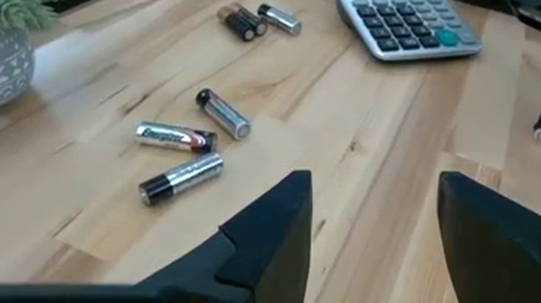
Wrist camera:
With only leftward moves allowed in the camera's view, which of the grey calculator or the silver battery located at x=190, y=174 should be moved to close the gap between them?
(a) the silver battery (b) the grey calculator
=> (b)
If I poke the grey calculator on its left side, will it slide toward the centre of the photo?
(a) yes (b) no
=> (b)
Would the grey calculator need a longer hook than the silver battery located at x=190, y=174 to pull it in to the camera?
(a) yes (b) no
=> (a)
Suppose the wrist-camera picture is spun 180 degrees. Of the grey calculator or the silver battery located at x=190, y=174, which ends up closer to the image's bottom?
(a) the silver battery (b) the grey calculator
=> (b)
